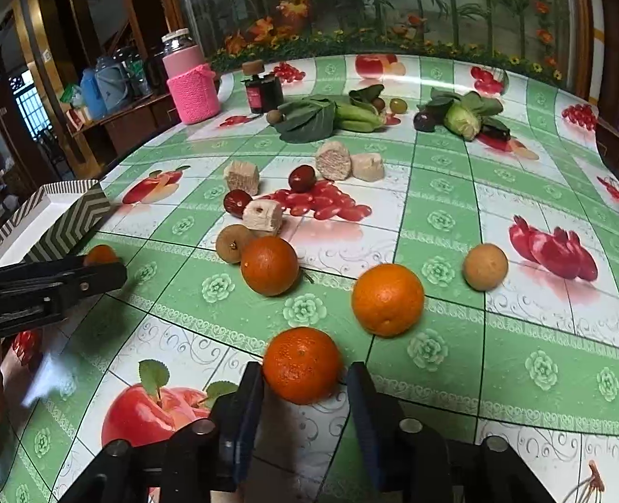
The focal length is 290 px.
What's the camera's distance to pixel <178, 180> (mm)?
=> It's 294mm away.
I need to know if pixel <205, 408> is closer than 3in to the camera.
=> no
